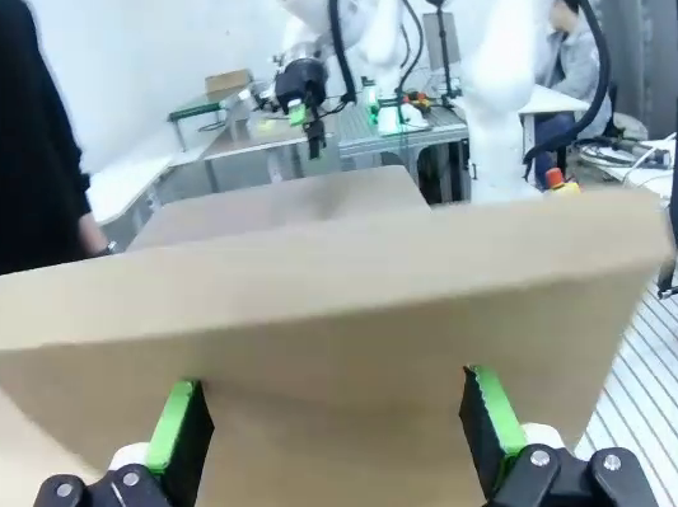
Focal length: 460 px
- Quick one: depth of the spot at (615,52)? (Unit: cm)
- The spot at (615,52) appears at a camera distance of 289.1 centimeters.
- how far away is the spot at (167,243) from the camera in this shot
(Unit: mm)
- The range from the camera to the spot at (167,243) is 837 millimeters.
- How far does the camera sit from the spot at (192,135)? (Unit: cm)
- Relative to the camera, the spot at (192,135) sits at a depth of 207.8 centimeters.
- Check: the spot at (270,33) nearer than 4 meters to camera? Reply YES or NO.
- YES
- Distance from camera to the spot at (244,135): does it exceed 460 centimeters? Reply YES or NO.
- NO
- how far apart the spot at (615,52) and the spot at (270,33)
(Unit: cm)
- The distance separating the spot at (615,52) and the spot at (270,33) is roughly 259.5 centimeters.
